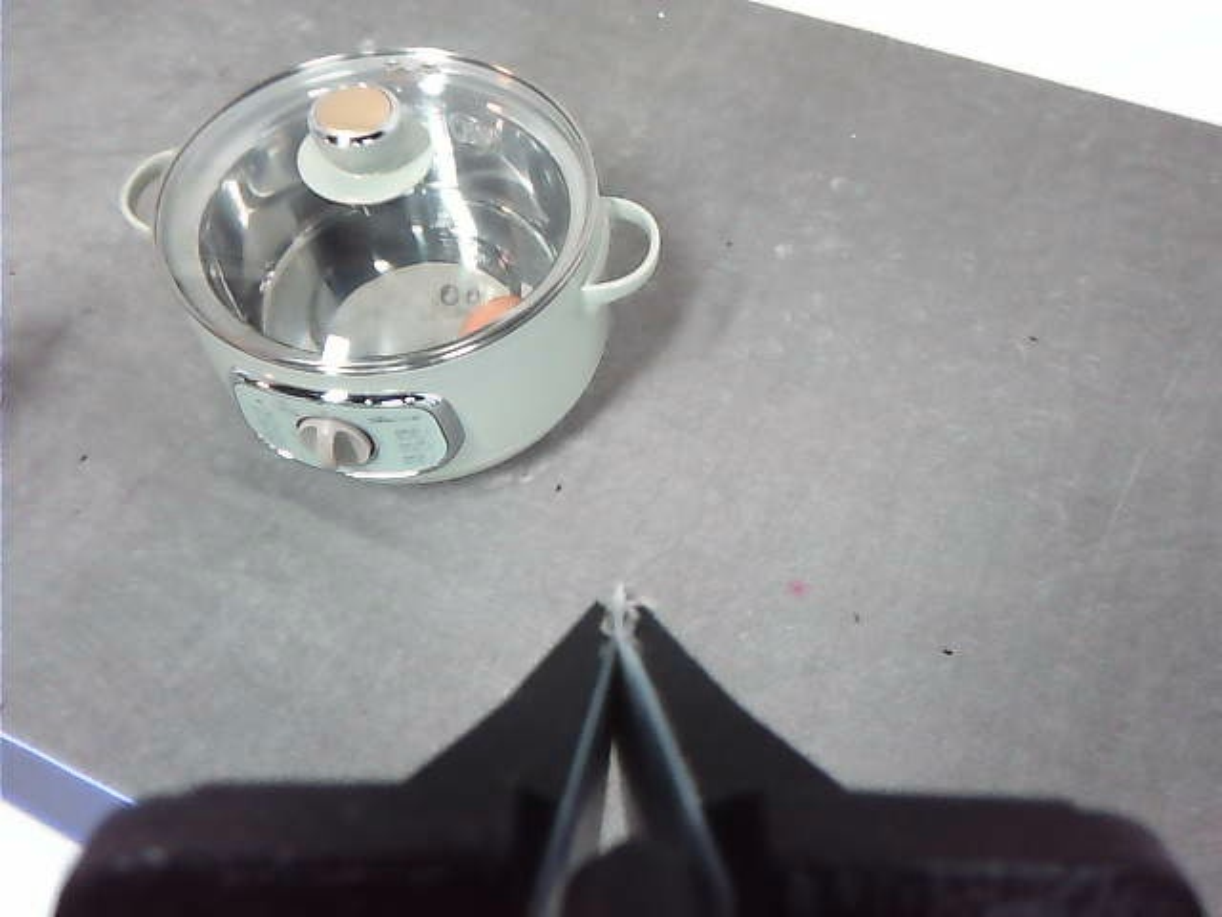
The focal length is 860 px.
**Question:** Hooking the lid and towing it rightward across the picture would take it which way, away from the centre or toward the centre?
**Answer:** Toward the centre.

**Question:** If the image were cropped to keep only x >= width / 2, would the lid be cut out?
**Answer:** Yes.

